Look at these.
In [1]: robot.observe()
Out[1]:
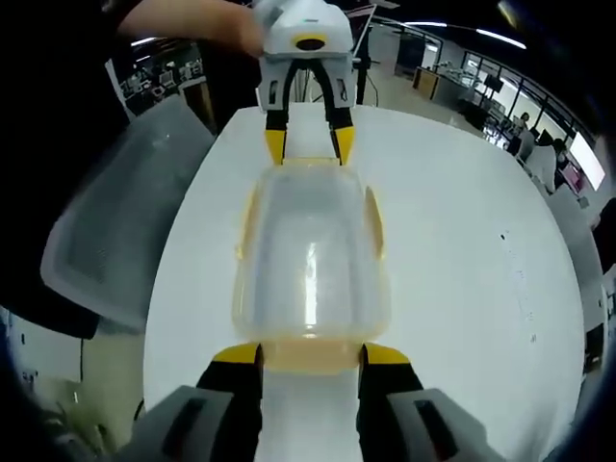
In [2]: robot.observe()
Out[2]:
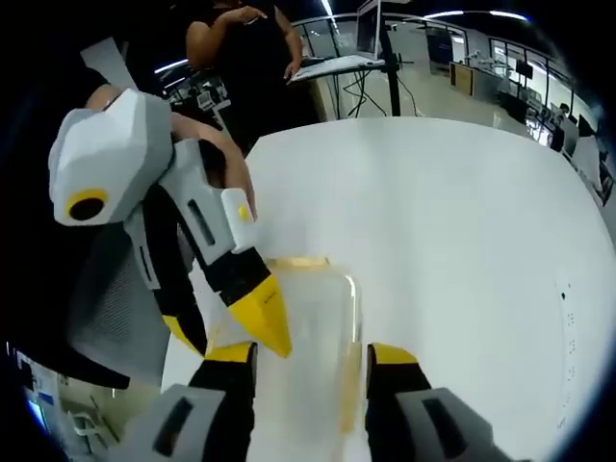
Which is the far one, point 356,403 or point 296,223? point 296,223
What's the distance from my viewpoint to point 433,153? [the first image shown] 38.2 cm
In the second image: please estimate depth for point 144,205 9.9 cm
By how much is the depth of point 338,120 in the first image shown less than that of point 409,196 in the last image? 8.6 cm
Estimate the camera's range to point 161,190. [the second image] 9.1 cm
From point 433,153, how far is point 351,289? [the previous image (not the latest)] 41.8 cm
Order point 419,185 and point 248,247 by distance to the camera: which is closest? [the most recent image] point 248,247
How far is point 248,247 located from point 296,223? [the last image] 18.9 cm
